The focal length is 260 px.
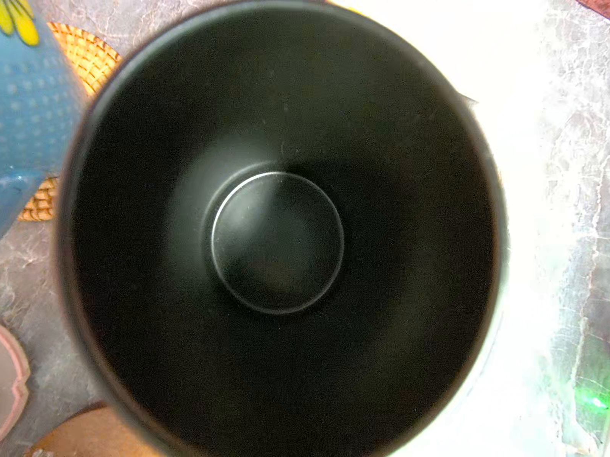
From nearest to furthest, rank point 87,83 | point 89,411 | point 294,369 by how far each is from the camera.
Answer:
point 294,369, point 89,411, point 87,83

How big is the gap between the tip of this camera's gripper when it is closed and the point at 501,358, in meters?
0.14

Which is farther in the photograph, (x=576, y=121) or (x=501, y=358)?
(x=576, y=121)

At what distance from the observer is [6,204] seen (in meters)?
0.09

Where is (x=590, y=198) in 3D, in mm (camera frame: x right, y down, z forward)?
(189, -19, 185)

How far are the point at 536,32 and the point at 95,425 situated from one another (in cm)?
35.2

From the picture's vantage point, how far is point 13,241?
12.6 cm

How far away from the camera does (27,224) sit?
0.420ft

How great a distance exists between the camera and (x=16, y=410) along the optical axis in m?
0.12

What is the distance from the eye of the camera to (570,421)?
162 mm

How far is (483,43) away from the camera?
18.9cm

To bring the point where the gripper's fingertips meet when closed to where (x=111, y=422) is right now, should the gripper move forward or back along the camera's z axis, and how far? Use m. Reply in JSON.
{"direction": "forward", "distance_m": 0.021}

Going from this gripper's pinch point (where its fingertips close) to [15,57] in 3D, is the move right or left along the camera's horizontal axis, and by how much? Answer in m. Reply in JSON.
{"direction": "left", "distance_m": 0.083}

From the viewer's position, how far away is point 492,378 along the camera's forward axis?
0.519 ft

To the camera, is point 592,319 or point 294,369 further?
point 592,319

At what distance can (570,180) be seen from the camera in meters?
0.18

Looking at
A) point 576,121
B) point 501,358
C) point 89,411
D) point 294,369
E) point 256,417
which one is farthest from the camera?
point 576,121

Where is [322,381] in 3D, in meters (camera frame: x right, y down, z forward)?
(0.005, 0.044, 0.081)

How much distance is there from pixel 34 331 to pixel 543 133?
325 millimetres

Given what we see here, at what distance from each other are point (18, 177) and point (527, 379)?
0.907ft

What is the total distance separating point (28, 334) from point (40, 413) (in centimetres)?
3.7

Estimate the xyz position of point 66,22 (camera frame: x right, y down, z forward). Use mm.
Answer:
(-144, -116, 144)

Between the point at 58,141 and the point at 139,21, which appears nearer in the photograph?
the point at 58,141

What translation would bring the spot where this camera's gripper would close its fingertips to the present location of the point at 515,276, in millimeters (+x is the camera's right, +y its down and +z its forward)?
(137, -23, 75)

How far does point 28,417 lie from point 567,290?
310 millimetres

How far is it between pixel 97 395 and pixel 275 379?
111mm

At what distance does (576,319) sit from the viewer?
172 mm
